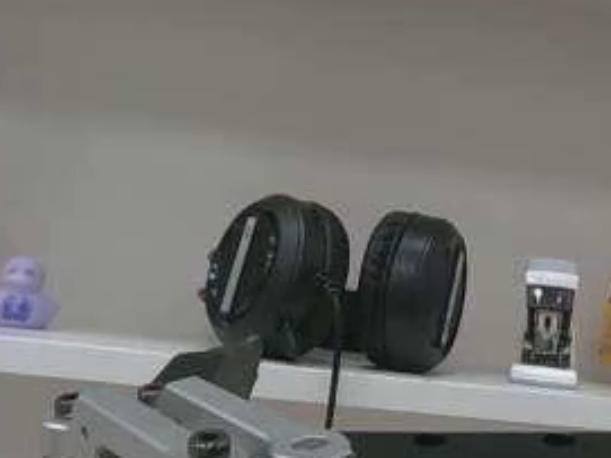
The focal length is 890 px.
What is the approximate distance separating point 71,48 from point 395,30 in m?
0.267

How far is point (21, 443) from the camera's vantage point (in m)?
0.710

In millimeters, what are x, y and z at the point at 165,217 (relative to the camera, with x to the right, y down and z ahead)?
(-110, -10, 731)

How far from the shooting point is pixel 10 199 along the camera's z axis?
2.379ft

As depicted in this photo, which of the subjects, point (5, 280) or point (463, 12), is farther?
point (463, 12)

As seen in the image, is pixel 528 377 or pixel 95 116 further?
pixel 95 116

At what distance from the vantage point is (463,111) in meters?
0.751

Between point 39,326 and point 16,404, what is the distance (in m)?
0.159

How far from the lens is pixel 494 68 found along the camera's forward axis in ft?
2.477

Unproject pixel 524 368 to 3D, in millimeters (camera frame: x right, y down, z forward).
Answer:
(138, 88, 551)

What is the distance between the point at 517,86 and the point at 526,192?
9.4 cm

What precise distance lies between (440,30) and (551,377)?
1.116 feet

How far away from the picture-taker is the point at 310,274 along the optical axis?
0.514 m

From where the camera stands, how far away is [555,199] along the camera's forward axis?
2.463ft

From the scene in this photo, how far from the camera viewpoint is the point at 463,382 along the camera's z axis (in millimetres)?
517

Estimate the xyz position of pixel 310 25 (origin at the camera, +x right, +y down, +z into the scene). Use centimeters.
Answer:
(0.4, -17.3, 74.8)

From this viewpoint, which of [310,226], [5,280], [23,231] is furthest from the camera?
[23,231]

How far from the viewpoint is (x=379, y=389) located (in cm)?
49.5

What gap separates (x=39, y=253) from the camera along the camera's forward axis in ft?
2.375

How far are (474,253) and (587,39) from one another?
0.725ft

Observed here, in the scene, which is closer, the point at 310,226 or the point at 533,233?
the point at 310,226

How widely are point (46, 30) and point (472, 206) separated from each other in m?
0.377

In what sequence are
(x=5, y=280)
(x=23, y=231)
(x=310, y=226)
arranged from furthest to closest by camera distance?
(x=23, y=231) > (x=5, y=280) > (x=310, y=226)
